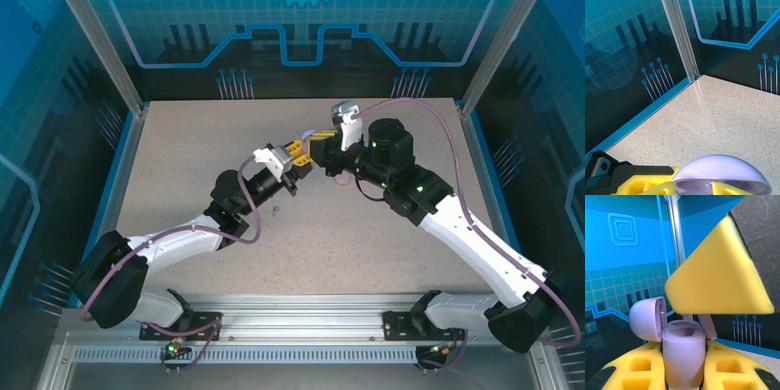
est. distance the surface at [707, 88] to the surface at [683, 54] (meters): 0.178
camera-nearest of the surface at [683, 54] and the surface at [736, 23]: surface at [736, 23]
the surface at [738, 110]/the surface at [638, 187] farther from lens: surface at [738, 110]
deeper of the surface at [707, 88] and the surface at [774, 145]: surface at [707, 88]
